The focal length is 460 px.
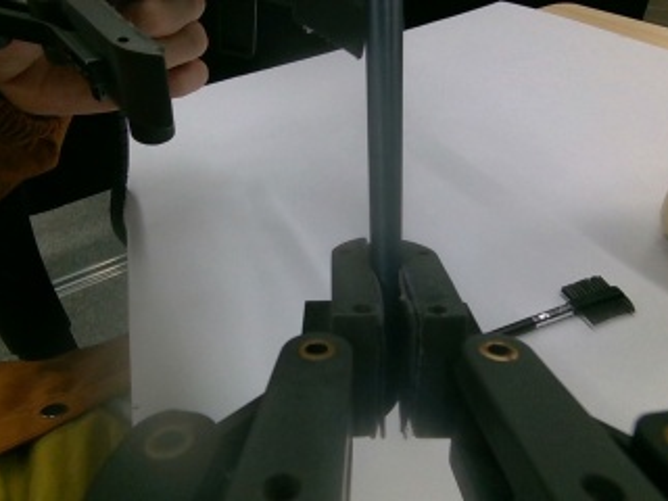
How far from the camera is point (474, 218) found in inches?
11.17

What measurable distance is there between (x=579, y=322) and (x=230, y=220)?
0.227 meters

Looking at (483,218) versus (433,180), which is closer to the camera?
(483,218)

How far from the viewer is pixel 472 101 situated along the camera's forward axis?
0.397 meters

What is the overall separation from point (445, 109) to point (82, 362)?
36.1cm

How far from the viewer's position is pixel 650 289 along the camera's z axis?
0.224 m

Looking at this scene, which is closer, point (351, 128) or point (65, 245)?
point (351, 128)

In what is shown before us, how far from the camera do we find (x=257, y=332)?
0.803ft

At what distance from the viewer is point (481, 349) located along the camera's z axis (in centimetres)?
6.9

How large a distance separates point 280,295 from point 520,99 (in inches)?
10.85

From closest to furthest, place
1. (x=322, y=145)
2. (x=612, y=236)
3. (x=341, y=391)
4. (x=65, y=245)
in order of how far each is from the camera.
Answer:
(x=341, y=391), (x=612, y=236), (x=322, y=145), (x=65, y=245)

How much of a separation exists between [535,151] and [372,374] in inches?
11.84

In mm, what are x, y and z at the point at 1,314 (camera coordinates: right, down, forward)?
(-344, 66, 470)

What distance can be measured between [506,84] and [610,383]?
0.305 meters

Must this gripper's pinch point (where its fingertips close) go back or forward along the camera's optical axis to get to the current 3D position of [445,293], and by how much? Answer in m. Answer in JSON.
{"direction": "back", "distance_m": 0.030}

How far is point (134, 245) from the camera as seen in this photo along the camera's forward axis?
0.320m

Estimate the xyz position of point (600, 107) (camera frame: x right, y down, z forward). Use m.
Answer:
(0.212, -0.114, 0.355)

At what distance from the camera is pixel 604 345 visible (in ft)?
0.674

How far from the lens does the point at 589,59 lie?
0.421 m

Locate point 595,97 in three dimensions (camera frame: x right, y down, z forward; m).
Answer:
(0.217, -0.127, 0.369)

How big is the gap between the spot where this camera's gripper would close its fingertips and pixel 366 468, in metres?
0.108

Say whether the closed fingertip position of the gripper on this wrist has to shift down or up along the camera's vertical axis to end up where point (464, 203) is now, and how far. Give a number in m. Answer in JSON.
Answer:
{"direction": "up", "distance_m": 0.037}

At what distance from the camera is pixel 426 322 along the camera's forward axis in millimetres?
74

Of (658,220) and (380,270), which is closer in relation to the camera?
(380,270)

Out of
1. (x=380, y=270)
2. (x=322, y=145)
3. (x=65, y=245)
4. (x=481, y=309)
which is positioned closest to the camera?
(x=380, y=270)

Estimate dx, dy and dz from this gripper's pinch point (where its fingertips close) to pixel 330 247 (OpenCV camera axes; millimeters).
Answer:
(-12, -8, 174)

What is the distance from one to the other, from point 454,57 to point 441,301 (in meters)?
0.462
